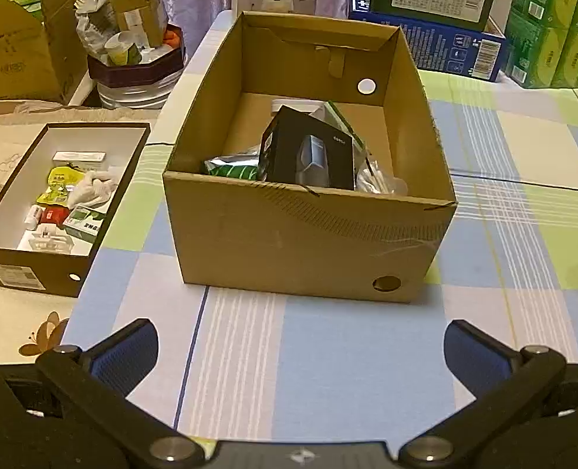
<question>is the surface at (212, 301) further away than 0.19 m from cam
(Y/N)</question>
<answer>Y</answer>
